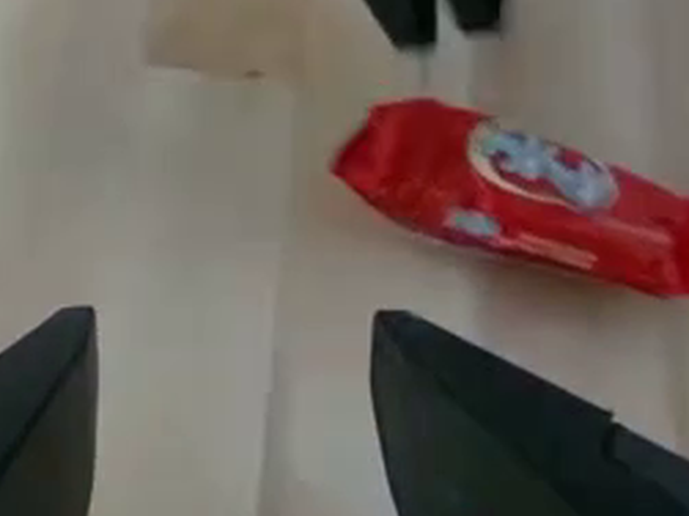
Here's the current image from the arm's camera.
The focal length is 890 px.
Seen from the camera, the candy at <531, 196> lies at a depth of 21.5cm.
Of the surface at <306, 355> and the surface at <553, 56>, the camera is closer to the surface at <306, 355>.
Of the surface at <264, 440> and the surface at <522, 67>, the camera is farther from the surface at <522, 67>.
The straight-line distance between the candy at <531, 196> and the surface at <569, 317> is 3.2cm.
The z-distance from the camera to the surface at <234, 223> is 22.8cm.
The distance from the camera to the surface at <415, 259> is 22.9cm.
